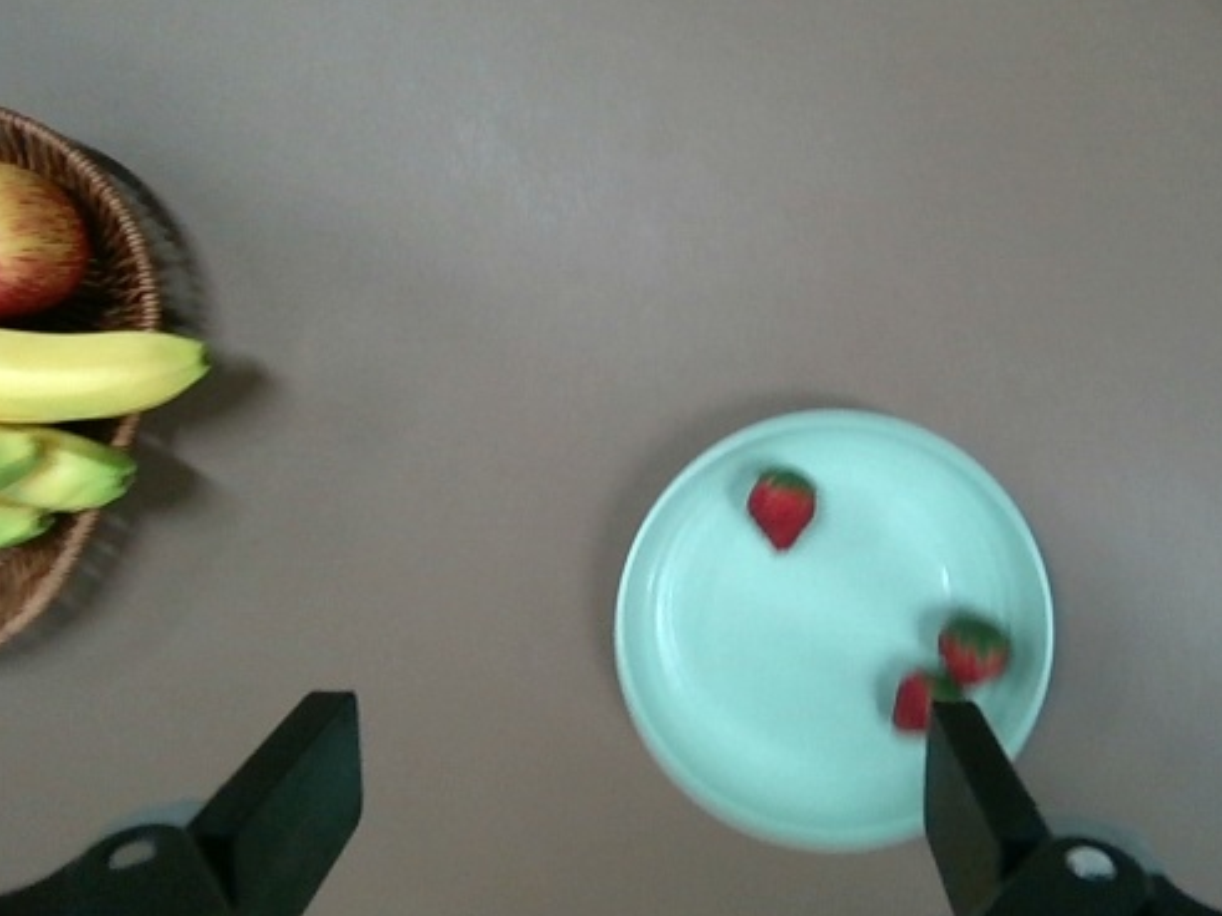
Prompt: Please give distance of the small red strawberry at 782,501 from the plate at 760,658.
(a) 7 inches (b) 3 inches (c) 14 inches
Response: b

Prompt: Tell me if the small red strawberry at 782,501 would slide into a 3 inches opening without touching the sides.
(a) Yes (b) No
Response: a

